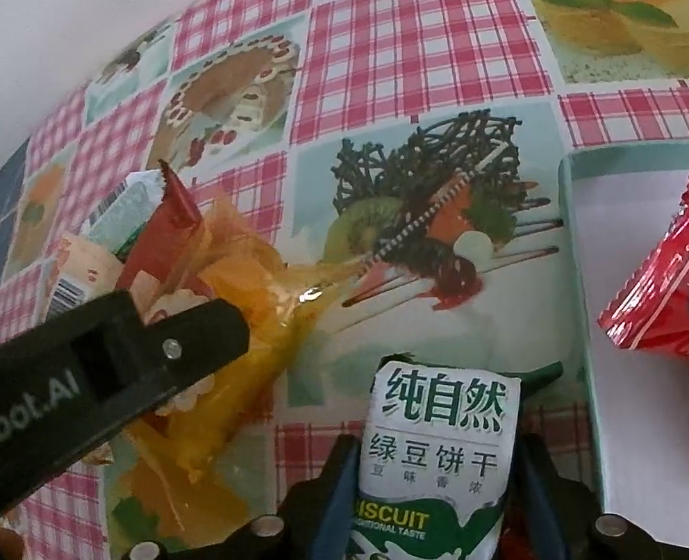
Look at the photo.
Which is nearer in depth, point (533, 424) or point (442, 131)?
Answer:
Point (533, 424)
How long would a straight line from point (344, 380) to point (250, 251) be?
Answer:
5.5 cm
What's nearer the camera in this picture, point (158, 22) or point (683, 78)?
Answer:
Point (683, 78)
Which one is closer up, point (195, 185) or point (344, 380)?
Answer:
Point (344, 380)
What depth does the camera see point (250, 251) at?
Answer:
14.6 cm
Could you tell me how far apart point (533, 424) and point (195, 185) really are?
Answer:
20.1 cm
